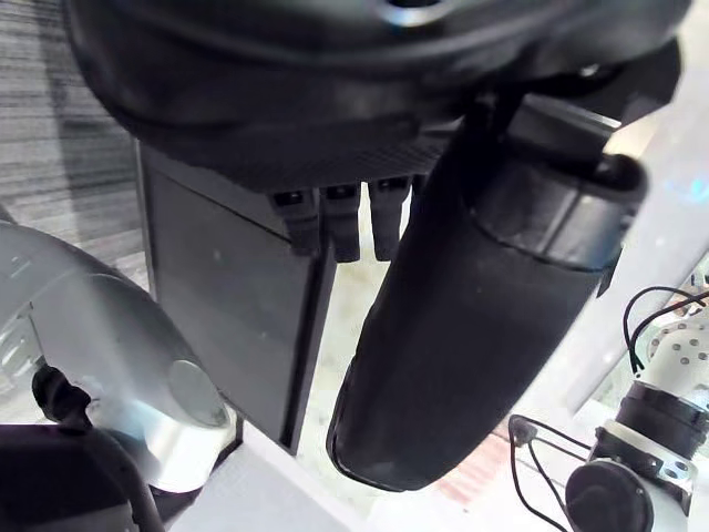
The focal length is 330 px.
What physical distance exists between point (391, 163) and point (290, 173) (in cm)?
2.2

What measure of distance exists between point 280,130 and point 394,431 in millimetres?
59

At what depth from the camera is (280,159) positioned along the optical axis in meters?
0.061

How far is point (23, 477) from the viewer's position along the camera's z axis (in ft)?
0.473

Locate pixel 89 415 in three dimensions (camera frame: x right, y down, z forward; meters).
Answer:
(-0.178, 0.085, 0.212)

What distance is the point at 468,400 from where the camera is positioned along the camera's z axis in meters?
0.062

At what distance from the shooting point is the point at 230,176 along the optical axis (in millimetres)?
69

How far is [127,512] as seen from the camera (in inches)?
6.49

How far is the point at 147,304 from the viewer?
0.270m

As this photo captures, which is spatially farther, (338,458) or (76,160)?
(76,160)

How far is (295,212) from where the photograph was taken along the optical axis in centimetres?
13.5

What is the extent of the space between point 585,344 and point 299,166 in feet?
2.566

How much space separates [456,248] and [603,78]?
2.8 cm

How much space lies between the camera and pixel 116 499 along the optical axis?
0.164 metres

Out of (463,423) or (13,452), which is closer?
(463,423)

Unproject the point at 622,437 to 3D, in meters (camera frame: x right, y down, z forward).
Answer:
(0.233, 0.144, 0.309)

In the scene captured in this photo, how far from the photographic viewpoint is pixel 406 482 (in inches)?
2.95

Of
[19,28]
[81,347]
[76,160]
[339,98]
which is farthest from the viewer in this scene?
[76,160]

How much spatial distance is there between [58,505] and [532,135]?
8.78 inches

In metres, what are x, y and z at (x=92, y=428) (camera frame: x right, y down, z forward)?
(-0.161, 0.085, 0.194)

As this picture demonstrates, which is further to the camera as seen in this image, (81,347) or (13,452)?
(81,347)

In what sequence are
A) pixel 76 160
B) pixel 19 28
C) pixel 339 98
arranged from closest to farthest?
1. pixel 339 98
2. pixel 19 28
3. pixel 76 160

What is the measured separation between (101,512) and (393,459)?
17.0 centimetres
